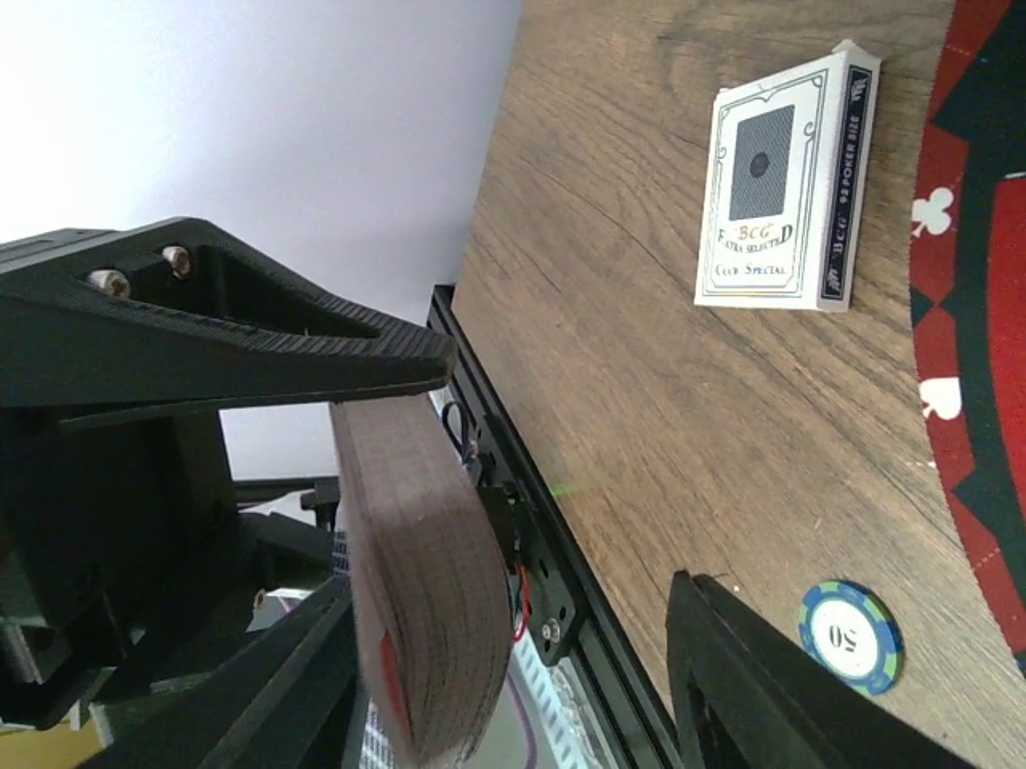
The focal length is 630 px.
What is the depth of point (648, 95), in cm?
34.2
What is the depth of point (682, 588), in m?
0.087
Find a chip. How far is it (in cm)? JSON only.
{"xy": [850, 632], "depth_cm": 22.6}
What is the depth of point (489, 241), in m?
0.544
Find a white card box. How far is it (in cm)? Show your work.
Pixel: (792, 132)
Endpoints: (774, 306), (799, 67)
Apparent size = sqrt((799 - 774)^2 + (306 - 67)^2) = 240 px
Physical size ≈ 8.8 cm
Distance = focal length * physical size / apparent size = 630 * 8.8 / 240 = 23.1 cm
